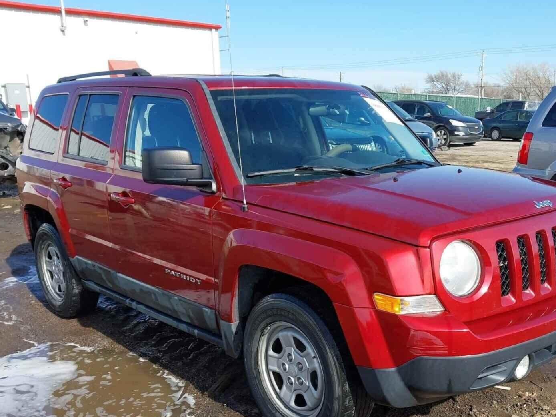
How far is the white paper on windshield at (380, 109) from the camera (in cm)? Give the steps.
Opposite edges: (363, 95), (395, 124)
Physical span ~ 31.5 cm
Apparent span = sqrt((395 - 363)**2 + (124 - 95)**2) = 43 px
Focal length ~ 630 px
Depth = focal length * physical span / apparent span = 630 * 31.5 / 43 = 461.5 cm
